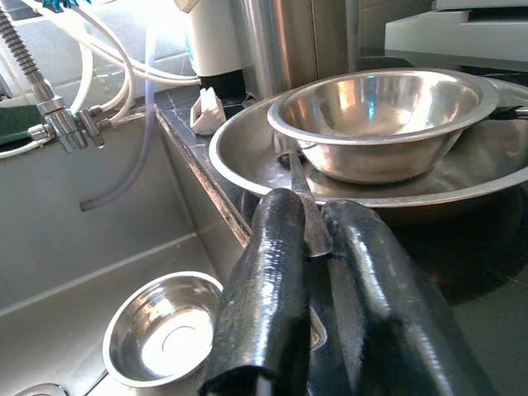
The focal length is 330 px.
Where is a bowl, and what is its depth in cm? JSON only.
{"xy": [376, 127], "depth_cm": 21.3}
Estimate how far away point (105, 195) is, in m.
0.45
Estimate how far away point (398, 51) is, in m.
0.48
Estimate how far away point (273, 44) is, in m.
0.28
